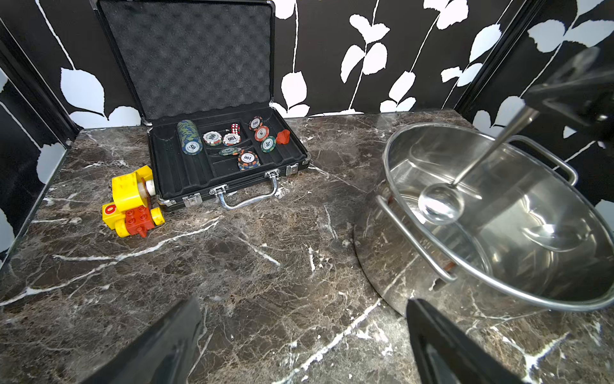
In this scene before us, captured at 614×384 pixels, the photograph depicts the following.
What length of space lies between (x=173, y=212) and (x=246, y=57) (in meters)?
0.340

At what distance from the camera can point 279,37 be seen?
0.498m

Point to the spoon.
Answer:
[478, 162]

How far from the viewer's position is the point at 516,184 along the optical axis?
0.344m

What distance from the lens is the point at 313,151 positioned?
0.533m

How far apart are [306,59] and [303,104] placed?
4.54 inches

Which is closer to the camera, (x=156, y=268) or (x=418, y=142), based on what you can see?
(x=156, y=268)

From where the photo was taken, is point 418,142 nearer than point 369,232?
No

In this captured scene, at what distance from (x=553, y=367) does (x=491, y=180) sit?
25.9 cm

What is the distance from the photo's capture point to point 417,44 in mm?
604

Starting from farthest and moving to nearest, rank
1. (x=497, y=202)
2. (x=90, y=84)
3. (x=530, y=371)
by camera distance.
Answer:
(x=90, y=84) > (x=497, y=202) > (x=530, y=371)

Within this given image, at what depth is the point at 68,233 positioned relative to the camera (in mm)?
332

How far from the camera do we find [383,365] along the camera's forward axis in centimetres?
27.9

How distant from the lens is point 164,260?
1.070 ft

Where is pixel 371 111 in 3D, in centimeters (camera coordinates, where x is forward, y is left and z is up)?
(72.6, -23.5, 23.7)

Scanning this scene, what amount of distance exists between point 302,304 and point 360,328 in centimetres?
8.7

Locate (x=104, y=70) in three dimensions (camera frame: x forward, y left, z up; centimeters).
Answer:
(43.8, 40.2, 22.0)

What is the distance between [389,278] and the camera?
0.292m
